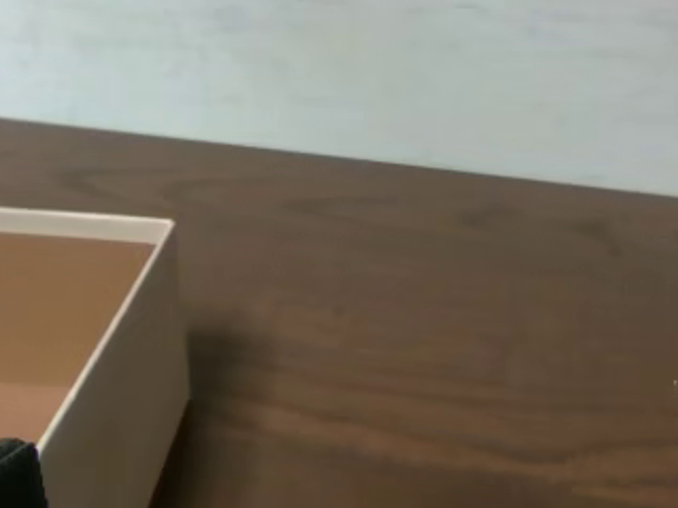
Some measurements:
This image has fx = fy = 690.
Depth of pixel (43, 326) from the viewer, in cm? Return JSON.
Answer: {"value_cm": 33.0}
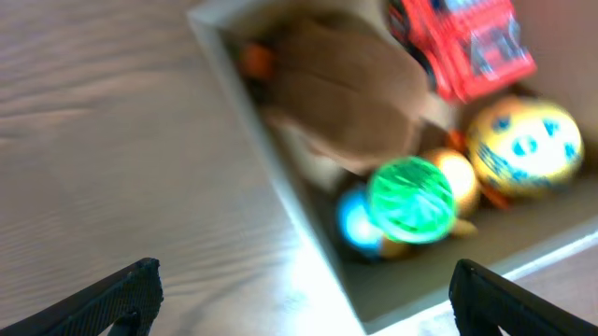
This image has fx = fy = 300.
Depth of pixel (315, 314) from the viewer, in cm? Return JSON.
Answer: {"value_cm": 26.4}
